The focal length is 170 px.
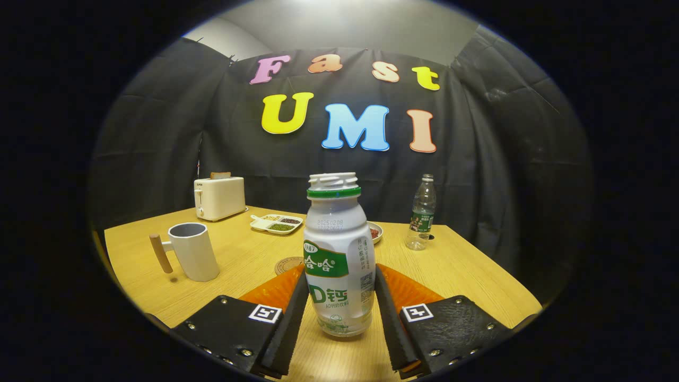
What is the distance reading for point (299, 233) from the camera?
1.612 feet

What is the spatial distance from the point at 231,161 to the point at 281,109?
1.518 feet

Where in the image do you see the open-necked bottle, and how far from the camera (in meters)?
(338, 254), 0.101 meters

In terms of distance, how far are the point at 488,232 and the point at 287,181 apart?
1.02m

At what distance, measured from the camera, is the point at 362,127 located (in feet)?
2.55

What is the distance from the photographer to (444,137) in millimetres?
727

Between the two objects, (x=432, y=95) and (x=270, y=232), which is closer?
(x=270, y=232)

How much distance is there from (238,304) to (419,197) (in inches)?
15.71

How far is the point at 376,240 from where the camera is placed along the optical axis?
1.352 feet

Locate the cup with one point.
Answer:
[190,250]

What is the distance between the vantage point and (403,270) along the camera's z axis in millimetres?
294

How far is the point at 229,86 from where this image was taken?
2.676ft

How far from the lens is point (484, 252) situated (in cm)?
54.8

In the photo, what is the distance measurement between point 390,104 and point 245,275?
3.132 ft

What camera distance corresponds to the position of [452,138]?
0.71m

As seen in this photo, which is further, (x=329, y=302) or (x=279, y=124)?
(x=279, y=124)

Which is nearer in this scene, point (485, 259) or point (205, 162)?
point (485, 259)

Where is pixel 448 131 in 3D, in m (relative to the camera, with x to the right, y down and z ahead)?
(0.536, -0.389, 0.718)

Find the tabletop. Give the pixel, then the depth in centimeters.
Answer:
[467,265], 28.3 centimeters

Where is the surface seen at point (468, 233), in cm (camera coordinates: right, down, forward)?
(60.2, 19.6, 66.9)
